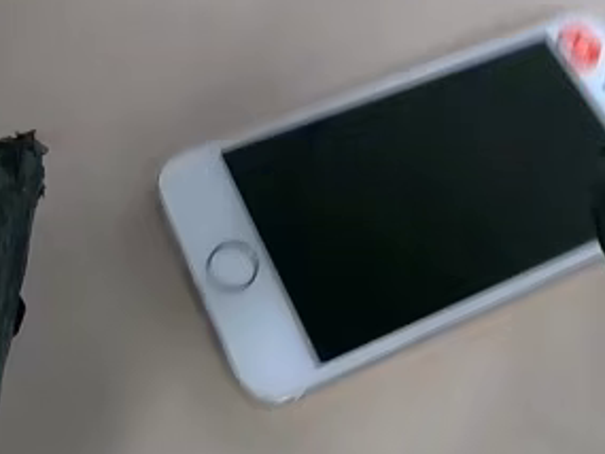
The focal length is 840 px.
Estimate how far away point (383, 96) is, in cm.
19.5
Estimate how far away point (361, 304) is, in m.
0.168
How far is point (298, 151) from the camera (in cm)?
18.5
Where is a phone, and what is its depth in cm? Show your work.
Pixel: (359, 223)
Edges: (384, 80), (487, 308)
Apparent size = √((487 − 384)² + (308 − 80)²) = 250 px
Physical size ≈ 5.7 cm
Depth = focal length × physical size ÷ apparent size = 840 × 5.7 ÷ 250 = 19.2 cm
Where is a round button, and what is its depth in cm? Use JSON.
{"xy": [232, 264], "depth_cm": 17.2}
